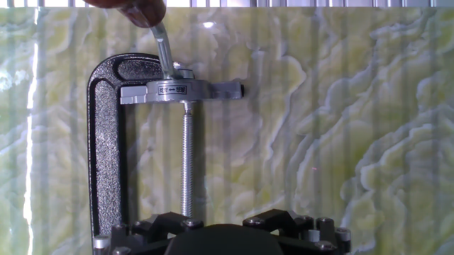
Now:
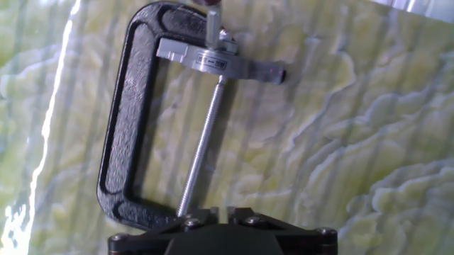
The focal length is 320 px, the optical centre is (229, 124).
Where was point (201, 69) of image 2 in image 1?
[165, 98]
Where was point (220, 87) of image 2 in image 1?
[188, 117]
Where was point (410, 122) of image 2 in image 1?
[366, 99]
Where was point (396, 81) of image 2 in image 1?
[341, 67]
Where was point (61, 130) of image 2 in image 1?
[43, 208]
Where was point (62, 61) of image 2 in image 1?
[30, 138]
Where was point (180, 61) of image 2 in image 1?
[144, 101]
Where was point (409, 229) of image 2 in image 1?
[404, 198]
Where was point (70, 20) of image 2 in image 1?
[30, 98]
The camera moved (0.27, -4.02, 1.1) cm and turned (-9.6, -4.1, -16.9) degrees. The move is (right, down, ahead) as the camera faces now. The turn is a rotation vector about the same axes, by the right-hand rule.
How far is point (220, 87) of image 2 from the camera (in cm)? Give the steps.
Same point in image 1: (188, 117)
Lens distortion: small
Corrected for the turn = (188, 117) rotated by (9.6, 4.1, 16.9) degrees = (222, 55)
Parallax in y = 55 − 87 = -32 px
Pixels from centre = 55 − 124 = -69 px
Depth = (focal length × move down − pixels from centre × move ahead) ÷ parallax = (320 × (-4.02) − (-69) × 1.1) ÷ (-32) = (-1286.4 − (-75.9)) ÷ (-32) = -1210.5 ÷ (-32) = 37.8 cm
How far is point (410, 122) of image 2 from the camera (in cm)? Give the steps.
Same point in image 1: (366, 99)
Lens distortion: small
Corrected for the turn = (366, 99) rotated by (9.6, 4.1, 16.9) degrees = (406, 90)
Parallax in y = 90 − 122 = -32 px
Pixels from centre = 90 − 124 = -34 px
Depth = (focal length × move down − pixels from centre × move ahead) ÷ parallax = (320 × (-4.02) − (-34) × 1.1) ÷ (-32) = (-1286.4 − (-37.4)) ÷ (-32) = -1249 ÷ (-32) = 39.0 cm
